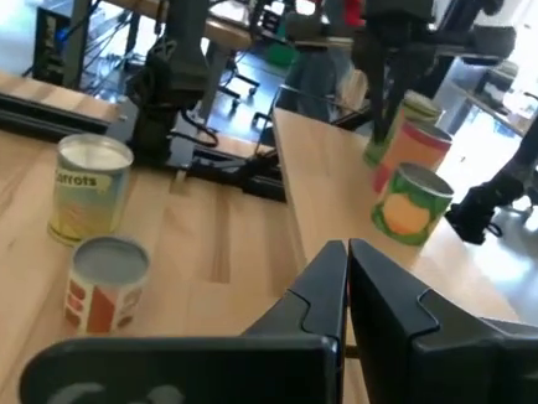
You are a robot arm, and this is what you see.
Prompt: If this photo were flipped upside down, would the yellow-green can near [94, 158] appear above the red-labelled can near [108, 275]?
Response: No.

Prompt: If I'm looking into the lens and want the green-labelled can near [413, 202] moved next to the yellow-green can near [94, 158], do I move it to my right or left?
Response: Right.

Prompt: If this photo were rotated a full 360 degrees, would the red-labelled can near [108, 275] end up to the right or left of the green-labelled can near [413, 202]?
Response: Left.

